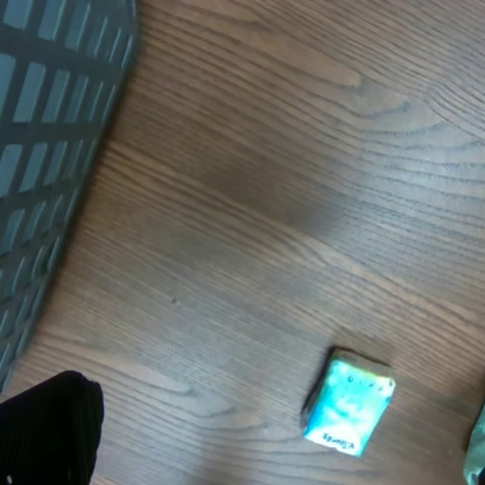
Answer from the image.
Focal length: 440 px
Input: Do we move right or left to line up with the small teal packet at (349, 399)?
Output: Pretty sure it's right.
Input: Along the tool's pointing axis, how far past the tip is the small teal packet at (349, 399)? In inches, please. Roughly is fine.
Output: Around 7 inches to go.
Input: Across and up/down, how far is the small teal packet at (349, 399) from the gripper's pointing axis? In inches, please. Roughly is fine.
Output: You'd move 1 inch right and 7 inches down.
